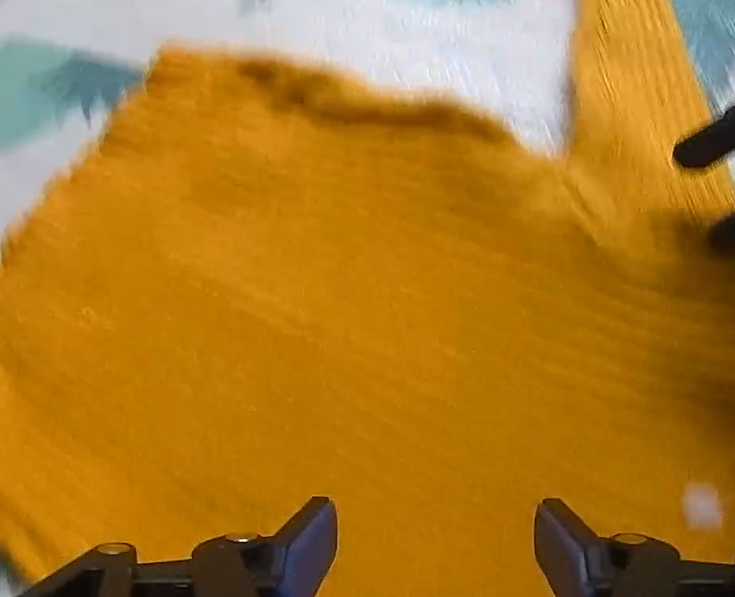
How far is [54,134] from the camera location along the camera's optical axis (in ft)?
1.059

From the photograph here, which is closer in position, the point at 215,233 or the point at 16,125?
the point at 215,233

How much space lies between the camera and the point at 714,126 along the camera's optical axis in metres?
0.212

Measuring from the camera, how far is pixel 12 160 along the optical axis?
0.319m

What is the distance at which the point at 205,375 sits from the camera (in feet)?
0.755

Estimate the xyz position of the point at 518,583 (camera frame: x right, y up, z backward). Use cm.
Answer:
(5.1, -9.7, -18.0)

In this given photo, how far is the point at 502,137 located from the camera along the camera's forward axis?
0.264 metres

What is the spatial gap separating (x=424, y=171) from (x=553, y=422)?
12.5 centimetres

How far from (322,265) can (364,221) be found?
0.028 metres

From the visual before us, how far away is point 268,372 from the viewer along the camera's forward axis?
0.229 metres

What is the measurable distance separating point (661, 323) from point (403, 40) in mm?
217

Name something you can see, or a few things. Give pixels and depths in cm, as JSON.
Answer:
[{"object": "small white tag", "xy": [700, 504], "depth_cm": 18.3}, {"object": "mustard-yellow ribbed sweater", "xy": [352, 341], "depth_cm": 23.1}]

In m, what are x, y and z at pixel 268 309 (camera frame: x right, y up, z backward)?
(-0.041, -0.004, -0.241)

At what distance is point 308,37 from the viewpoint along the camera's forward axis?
1.091ft

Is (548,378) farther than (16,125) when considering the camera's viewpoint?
No

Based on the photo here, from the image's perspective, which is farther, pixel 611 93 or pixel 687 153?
pixel 611 93

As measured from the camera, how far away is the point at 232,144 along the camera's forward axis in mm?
288

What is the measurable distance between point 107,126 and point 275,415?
207mm
